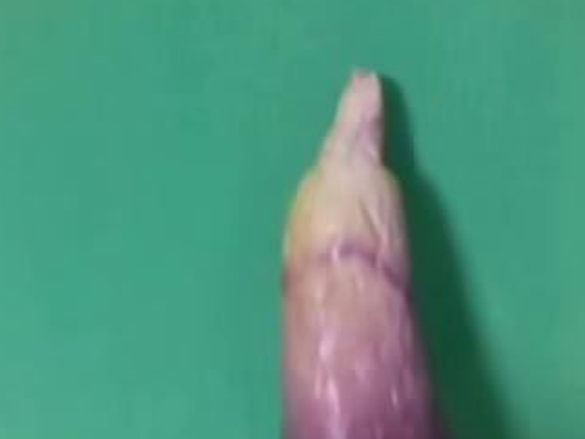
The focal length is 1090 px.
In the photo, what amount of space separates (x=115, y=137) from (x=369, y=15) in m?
0.06

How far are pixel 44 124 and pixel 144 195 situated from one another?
28 millimetres

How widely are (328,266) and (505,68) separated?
0.06m

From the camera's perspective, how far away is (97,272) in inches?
9.79

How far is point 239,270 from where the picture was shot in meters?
0.25

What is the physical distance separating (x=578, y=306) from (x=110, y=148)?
0.11 metres

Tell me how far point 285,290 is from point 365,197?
0.03 meters

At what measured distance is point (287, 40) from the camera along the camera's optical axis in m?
0.24

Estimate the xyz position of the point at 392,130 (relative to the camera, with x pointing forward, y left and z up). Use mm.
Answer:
(241, -21, 19)

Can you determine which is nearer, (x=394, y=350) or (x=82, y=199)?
(x=394, y=350)

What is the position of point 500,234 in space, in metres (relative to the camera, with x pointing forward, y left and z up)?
(0.242, -0.044, -0.003)

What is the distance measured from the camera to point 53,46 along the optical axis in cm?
24.5

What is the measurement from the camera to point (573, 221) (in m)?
0.24

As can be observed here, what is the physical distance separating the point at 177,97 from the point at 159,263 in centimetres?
3.8

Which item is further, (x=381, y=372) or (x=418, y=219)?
(x=418, y=219)

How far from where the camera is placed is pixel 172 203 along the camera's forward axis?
24.6 cm

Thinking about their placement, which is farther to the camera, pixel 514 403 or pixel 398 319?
pixel 514 403

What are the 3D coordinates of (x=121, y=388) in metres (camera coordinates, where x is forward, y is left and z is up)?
(0.251, 0.039, -0.039)

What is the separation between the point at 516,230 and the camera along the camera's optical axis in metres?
0.24

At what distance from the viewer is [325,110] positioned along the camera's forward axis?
0.24 meters

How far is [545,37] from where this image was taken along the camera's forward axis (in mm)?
238
